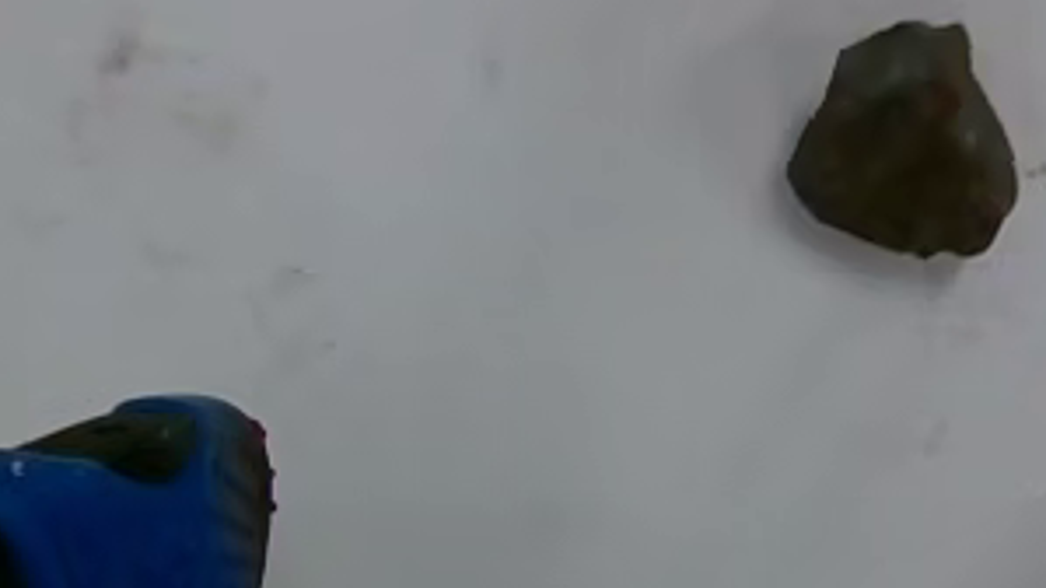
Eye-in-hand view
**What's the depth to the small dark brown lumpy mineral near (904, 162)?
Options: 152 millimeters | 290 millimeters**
152 millimeters

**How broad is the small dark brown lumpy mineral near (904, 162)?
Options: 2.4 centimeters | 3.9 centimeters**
2.4 centimeters

